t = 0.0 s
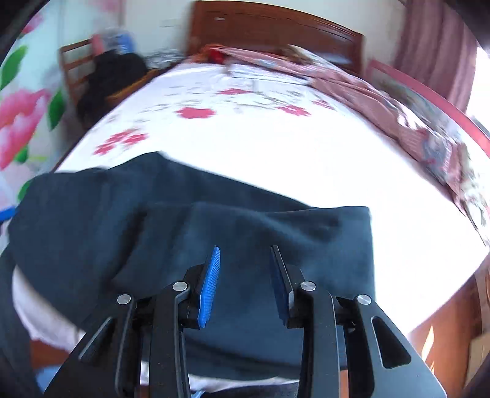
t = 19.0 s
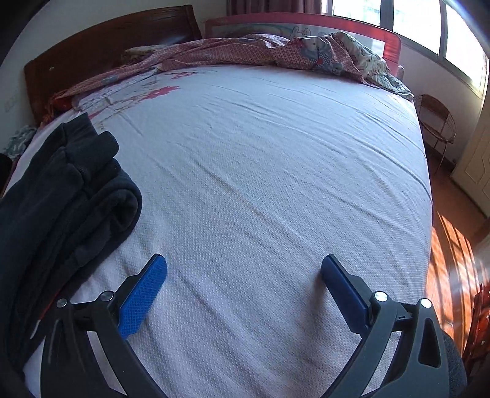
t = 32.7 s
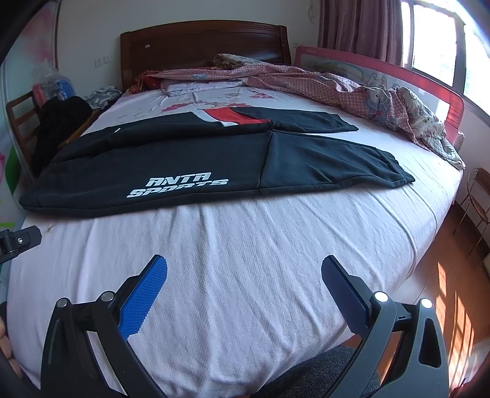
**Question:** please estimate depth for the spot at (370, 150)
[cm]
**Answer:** 36.0

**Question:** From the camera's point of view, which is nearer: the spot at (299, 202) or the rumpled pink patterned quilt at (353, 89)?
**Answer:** spot at (299, 202)

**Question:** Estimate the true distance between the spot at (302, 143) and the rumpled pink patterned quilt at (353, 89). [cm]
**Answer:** 61.6

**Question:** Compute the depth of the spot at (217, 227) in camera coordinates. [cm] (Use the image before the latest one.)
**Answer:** 13.3

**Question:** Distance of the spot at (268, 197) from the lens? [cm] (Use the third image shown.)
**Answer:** 24.8

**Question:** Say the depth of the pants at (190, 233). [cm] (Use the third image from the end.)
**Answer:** 20.5

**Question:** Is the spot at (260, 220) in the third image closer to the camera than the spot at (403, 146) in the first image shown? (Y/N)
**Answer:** Y.

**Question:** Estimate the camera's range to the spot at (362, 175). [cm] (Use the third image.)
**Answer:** 26.5

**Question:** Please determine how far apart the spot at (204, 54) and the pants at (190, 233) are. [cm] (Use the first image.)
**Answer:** 143.1

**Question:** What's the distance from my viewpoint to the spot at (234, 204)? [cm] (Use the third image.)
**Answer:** 23.6

